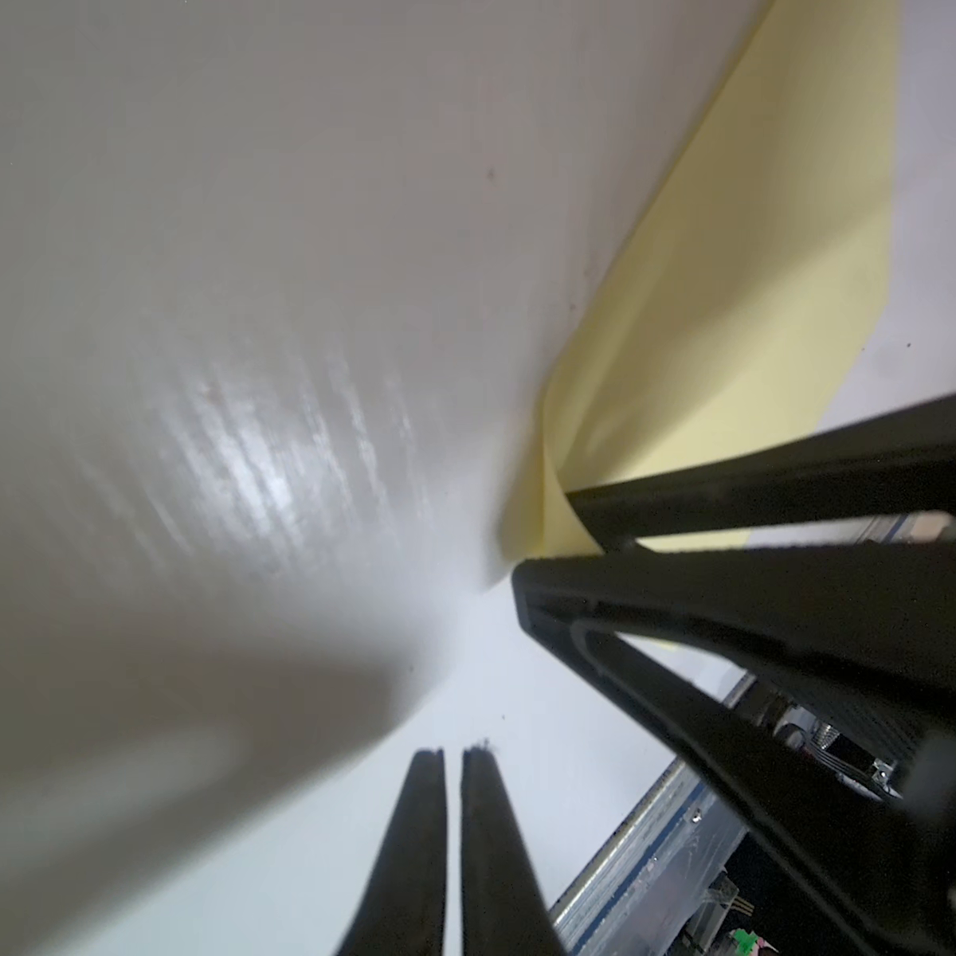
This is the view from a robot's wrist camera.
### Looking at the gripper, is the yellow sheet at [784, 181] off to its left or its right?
right

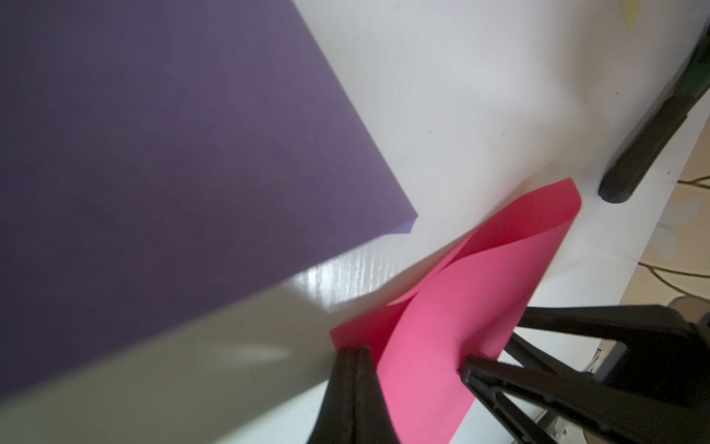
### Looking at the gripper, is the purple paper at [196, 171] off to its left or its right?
left

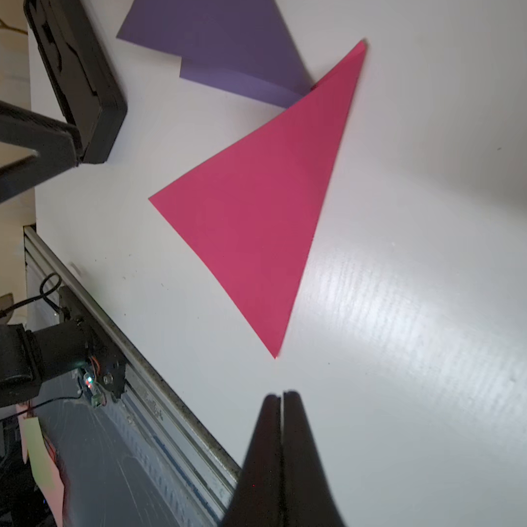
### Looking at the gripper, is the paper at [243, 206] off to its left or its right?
left

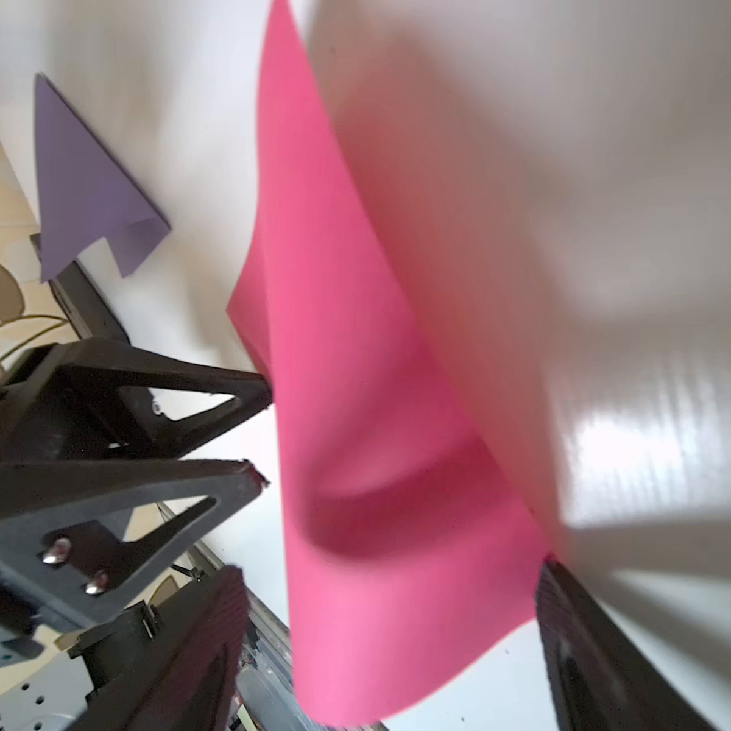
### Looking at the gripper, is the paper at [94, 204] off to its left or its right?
left

